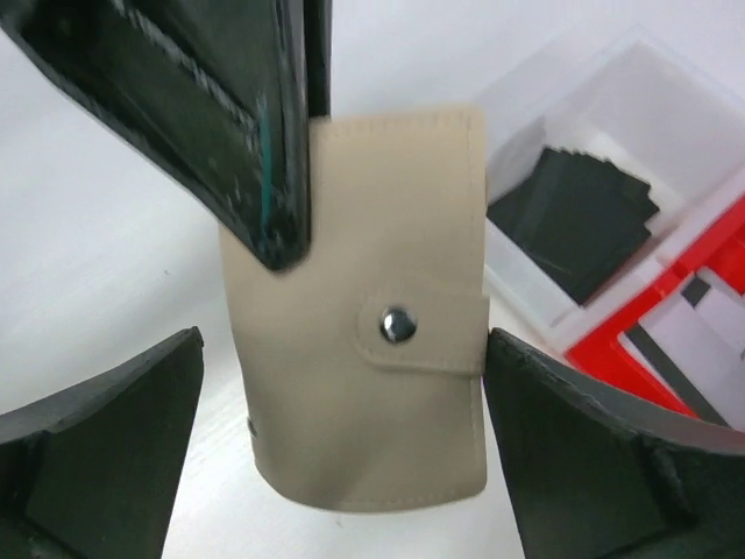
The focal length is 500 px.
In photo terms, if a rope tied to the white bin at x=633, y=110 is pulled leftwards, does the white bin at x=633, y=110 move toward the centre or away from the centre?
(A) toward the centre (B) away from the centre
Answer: A
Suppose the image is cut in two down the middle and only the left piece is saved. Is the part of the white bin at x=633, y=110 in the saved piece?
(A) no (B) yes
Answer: A
